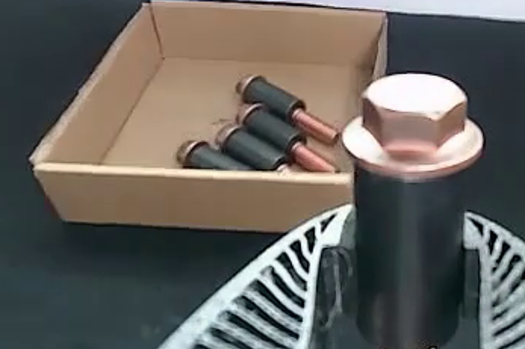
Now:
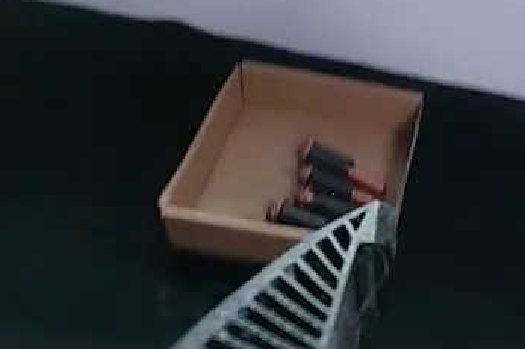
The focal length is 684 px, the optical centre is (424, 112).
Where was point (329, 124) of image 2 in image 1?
[272, 65]
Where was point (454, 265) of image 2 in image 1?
hidden
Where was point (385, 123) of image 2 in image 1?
[342, 53]
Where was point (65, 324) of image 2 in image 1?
out of view
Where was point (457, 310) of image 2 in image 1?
hidden
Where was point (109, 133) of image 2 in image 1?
out of view
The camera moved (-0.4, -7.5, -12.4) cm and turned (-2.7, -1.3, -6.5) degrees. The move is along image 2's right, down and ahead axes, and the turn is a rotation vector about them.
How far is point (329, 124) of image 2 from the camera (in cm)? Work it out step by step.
Match in image 1: (272, 65)
Lens distortion: small
Without the rotation = (272, 65) rotated by (2.7, 1.3, 6.5) degrees = (296, 17)
Disparity in y = 17 - 124 = -107 px
Pixels from centre = 17 - 112 = -95 px
Depth = (focal length × move down - pixels from centre × move ahead) / disparity = (684 × (-7.5) - (-95) × (-12.4)) / (-107) = (-5130 - 1178) / (-107) = -6308 / (-107) = 59.0 cm
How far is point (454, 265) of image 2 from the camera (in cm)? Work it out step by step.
Match in image 1: hidden, so can't triangulate
Estimated depth ≈ 49.5 cm
